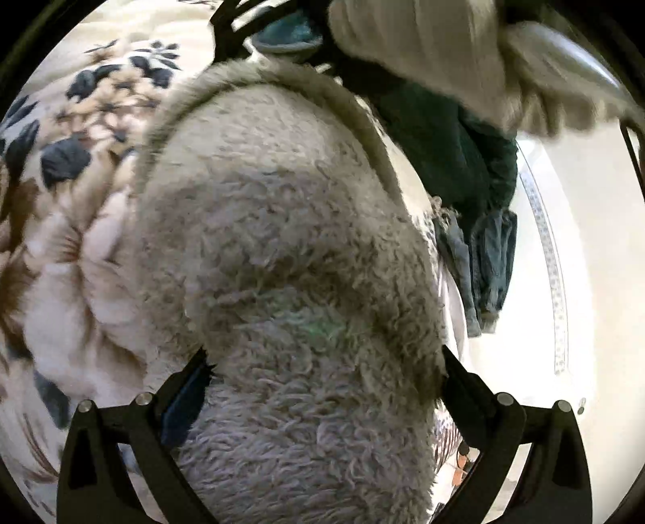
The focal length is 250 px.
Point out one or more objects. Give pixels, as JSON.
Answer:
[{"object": "floral blanket", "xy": [73, 169]}, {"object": "pants", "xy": [290, 250]}]

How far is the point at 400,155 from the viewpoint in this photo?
48.3 cm

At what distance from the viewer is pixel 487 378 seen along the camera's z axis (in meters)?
0.617

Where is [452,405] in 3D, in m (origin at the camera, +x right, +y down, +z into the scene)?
(0.054, 0.053, 0.081)

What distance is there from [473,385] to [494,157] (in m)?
0.738

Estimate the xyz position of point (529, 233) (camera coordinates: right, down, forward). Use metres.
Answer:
(0.692, -0.143, 0.592)

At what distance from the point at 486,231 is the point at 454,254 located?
0.396 feet

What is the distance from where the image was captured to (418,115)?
40.1cm

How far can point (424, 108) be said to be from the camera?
383 mm

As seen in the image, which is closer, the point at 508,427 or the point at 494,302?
the point at 508,427

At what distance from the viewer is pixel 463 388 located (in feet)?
0.244

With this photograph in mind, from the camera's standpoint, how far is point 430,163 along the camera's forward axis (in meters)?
0.498

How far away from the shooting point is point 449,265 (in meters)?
0.528

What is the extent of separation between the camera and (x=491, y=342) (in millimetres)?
640

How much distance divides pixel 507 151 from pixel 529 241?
305 mm

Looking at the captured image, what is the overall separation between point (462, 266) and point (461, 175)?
0.231 m

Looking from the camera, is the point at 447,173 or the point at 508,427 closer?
the point at 508,427
